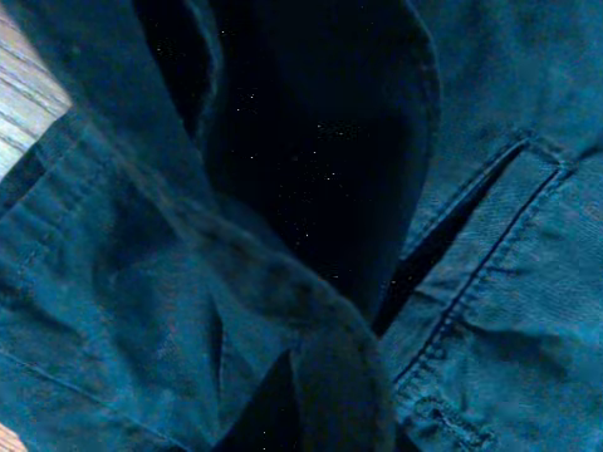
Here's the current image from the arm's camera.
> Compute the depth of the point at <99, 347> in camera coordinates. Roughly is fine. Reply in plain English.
That's 13 centimeters.
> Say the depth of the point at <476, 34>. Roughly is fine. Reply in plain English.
Roughly 12 centimeters from the viewpoint.
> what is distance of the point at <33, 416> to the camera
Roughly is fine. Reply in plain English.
I'd estimate 13 centimeters.
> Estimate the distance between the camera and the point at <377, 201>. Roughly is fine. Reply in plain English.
Roughly 13 centimeters.
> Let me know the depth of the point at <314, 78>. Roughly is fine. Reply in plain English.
It's about 12 centimeters away.
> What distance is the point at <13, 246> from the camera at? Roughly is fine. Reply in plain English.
Maybe 13 centimeters.
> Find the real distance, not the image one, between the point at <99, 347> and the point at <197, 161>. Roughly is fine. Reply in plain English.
They're about 7 centimeters apart.
